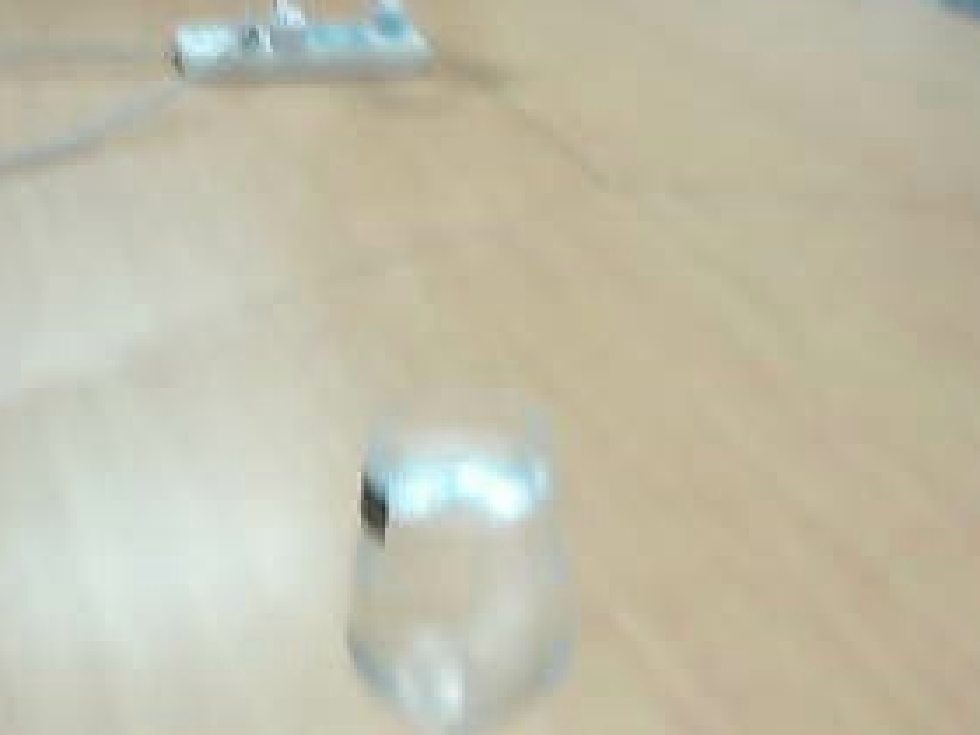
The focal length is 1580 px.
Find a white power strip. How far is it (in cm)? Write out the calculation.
Position in the image: (379, 47)
Opposite edges: (176, 53), (424, 44)
Span in the image = √((424 - 176)² + (53 - 44)²) = 248 px
True span ≈ 26.9 cm
Distance = focal length · true span / span in the image = 1580 · 26.9 / 248 = 171.4 cm
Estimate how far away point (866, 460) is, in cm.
96.8
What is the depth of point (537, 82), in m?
1.736
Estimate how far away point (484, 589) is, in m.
0.493
